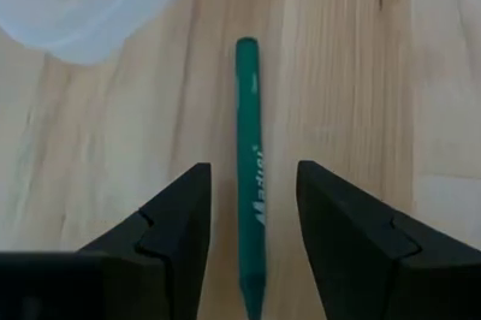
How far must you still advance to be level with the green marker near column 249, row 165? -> Estimated 15 millimeters.
